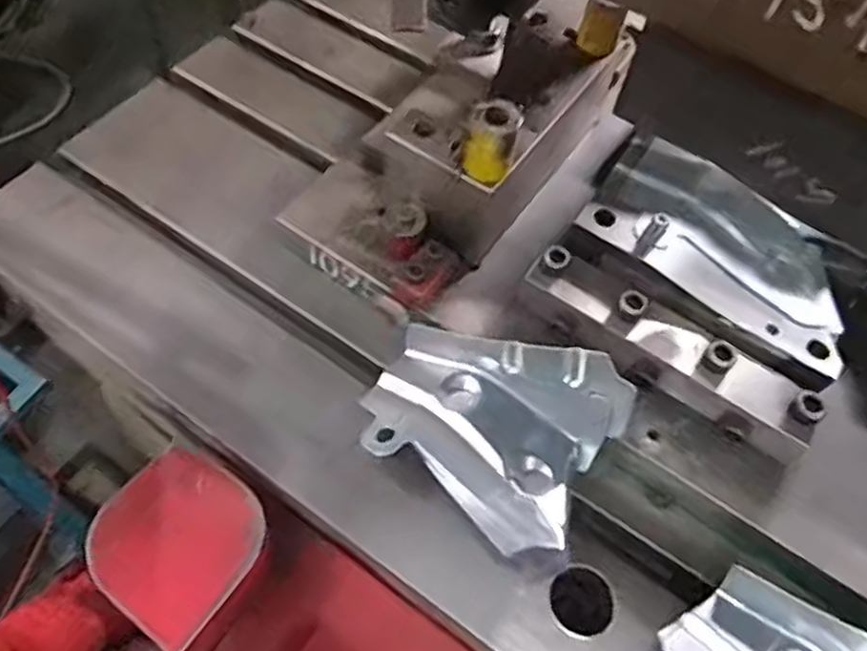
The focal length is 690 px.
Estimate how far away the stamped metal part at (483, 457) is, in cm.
56.6
